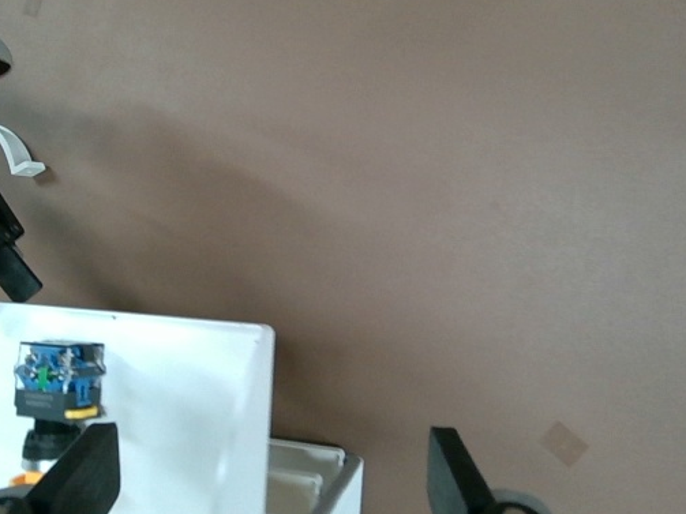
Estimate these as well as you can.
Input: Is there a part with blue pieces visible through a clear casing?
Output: Yes, there is.
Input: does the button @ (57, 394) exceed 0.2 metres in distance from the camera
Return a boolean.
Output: true
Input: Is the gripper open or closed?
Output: The gripper is open, with its two black fingers spread wide apart.
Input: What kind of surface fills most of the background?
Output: A plain brownish surface
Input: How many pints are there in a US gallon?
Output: Eight pints
